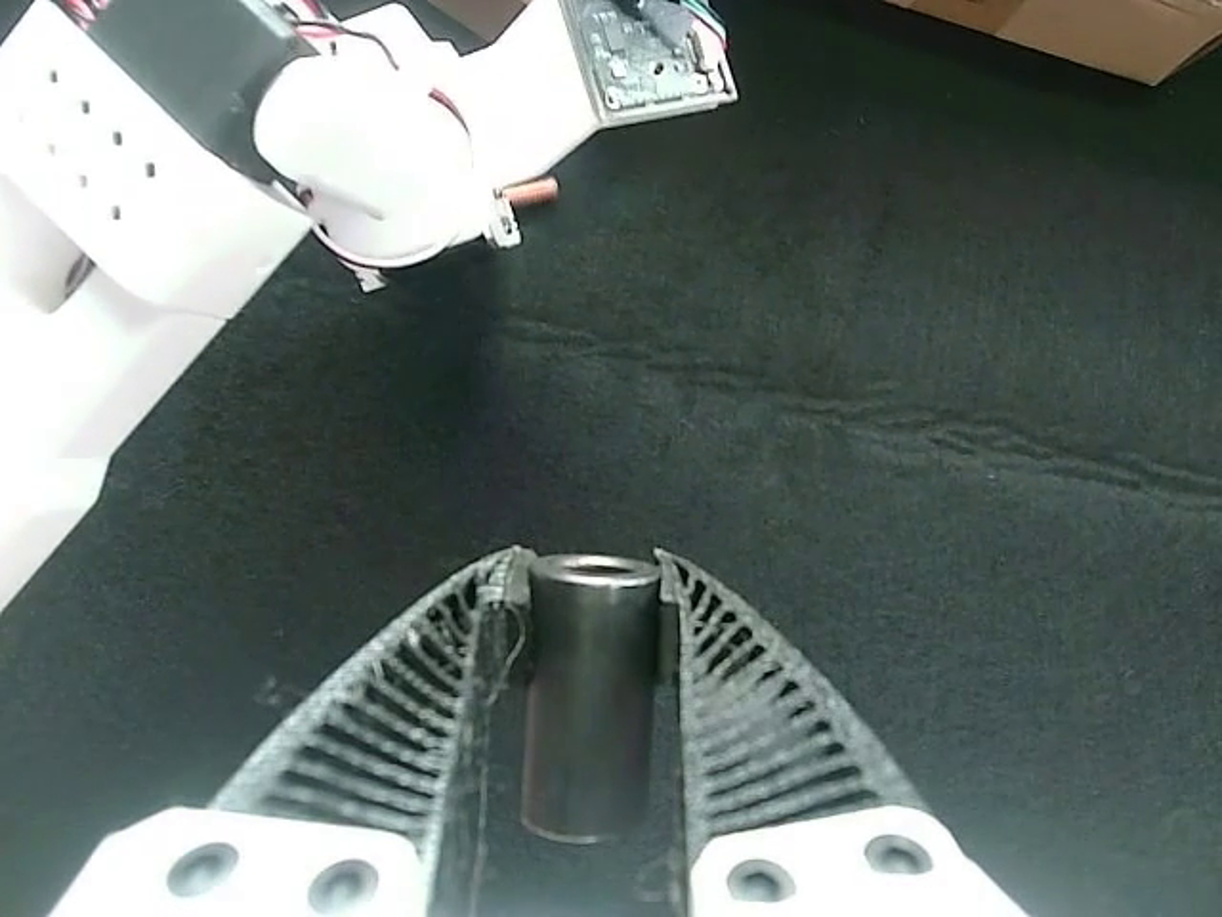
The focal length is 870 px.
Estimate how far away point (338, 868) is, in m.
0.074
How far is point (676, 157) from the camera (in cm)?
37.1
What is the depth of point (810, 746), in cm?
9.3
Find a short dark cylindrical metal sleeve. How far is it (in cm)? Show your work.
Pixel: (594, 698)
Opposite edges: (528, 696), (653, 702)
Span in pixels = sqrt((653 - 528)^2 + (702 - 696)^2) = 125 px
Actual span: about 1.9 cm
Distance from the camera = focal length * actual span / span in pixels = 870 * 1.9 / 125 = 13.2 cm
